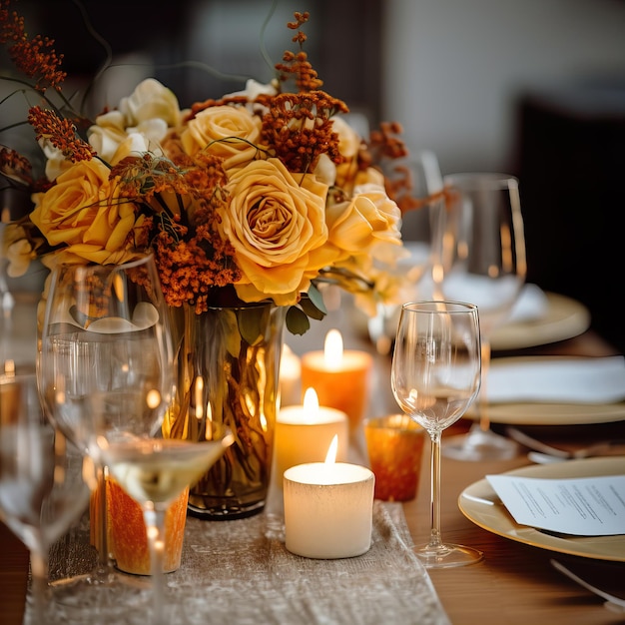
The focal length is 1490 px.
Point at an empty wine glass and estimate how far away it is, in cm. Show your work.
Location: (76, 384)
Opposite edges: (91, 265), (94, 612)
Size in the image = √((94 − 91)² + (612 − 265)²) = 347 px
Physical size ≈ 24.0 cm
Depth = focal length × physical size / size in the image = 1490 × 24.0 / 347 = 103.1 cm
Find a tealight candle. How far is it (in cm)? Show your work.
Location: (328, 509)
Opposite edges: (325, 558), (328, 453)
Size in the image = √((328 − 325)² + (558 − 453)²) = 105 px
Physical size ≈ 7.9 cm
Depth = focal length × physical size / size in the image = 1490 × 7.9 / 105 = 112.1 cm
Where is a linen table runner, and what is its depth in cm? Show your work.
Location: (276, 578)
Opposite edges: (51, 572), (431, 584)
Size in the image = √((431 − 51)² + (584 − 572)²) = 380 px
Physical size ≈ 27.6 cm
Depth = focal length × physical size / size in the image = 1490 × 27.6 / 380 = 108.2 cm
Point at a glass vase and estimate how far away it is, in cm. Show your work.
Location: (229, 400)
Opposite edges: (229, 307), (229, 518)
Size in the image = 518 − 307 = 211 px
Physical size ≈ 17.1 cm
Depth = focal length × physical size / size in the image = 1490 × 17.1 / 211 = 120.8 cm
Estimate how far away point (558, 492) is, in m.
1.200
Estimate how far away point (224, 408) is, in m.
1.195
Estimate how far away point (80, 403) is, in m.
1.017
